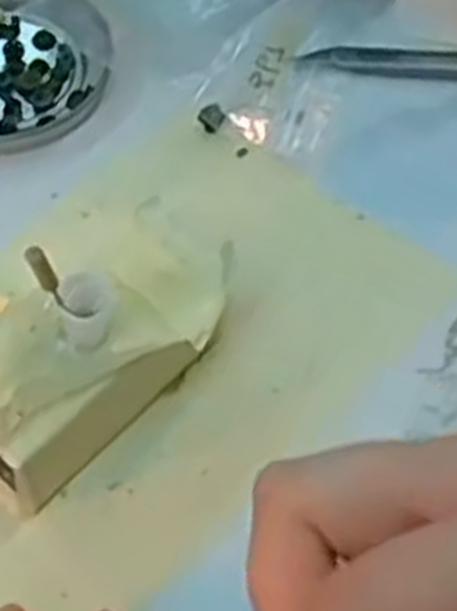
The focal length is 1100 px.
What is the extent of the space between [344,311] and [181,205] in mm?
61

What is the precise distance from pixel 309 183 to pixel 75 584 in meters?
0.147

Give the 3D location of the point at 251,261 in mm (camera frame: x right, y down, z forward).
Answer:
(7, -14, 337)

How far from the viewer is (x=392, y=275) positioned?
34.2 centimetres

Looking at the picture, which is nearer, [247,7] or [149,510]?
[149,510]

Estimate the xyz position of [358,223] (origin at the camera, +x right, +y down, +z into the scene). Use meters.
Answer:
(0.041, -0.026, 0.351)

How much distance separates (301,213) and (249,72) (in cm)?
5.7

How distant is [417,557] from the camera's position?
0.189 meters

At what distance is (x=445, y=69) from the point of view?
385 millimetres

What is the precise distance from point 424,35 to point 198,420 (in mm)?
171

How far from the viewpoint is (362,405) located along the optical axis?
1.042ft

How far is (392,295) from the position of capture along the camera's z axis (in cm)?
33.7

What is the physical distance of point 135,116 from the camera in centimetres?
36.1

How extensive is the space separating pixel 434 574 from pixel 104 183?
0.195m

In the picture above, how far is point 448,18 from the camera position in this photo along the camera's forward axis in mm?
391

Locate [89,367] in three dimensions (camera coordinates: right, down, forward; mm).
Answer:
(-35, 15, 279)

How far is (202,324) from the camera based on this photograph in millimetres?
286

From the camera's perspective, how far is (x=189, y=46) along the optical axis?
369mm

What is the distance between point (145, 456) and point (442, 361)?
9.0 centimetres
